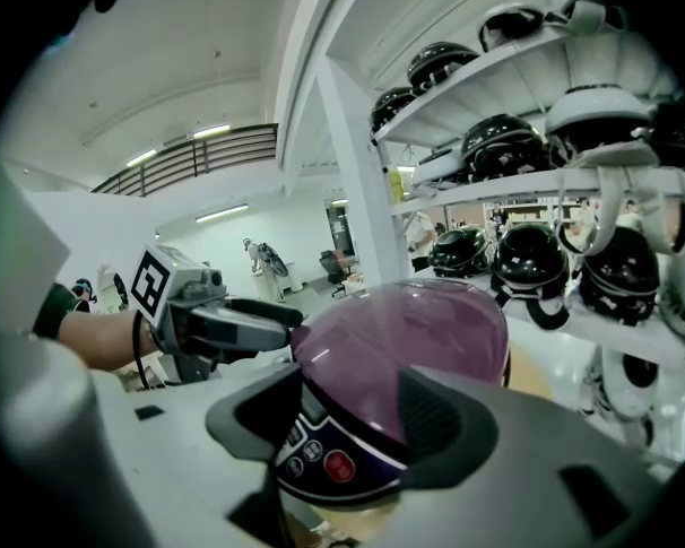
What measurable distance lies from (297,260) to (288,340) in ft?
14.491

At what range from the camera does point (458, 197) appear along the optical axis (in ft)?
1.737

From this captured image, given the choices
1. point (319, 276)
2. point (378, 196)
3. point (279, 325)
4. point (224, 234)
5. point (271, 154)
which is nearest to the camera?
point (279, 325)

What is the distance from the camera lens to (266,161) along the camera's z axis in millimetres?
2816

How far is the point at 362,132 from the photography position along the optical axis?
0.837 m

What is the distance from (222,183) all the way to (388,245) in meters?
3.585

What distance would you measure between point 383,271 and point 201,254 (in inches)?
171.46

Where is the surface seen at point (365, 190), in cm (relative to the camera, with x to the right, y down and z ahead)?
(12.7, -47.1, 90.0)

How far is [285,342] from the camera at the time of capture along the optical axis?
5.75 inches

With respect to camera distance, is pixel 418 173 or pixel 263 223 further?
pixel 263 223

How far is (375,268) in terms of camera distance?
3.351 ft

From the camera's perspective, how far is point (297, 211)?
13.969ft

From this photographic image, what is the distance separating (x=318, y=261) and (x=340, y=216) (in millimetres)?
1554

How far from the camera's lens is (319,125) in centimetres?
157.5

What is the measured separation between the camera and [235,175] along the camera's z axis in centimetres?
275.9

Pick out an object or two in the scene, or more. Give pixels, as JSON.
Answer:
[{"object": "closed lid", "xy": [406, 338]}, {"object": "red button", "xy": [340, 466]}]

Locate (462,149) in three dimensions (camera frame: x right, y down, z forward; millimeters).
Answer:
(459, -487, 490)

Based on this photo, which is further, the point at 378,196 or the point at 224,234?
the point at 224,234
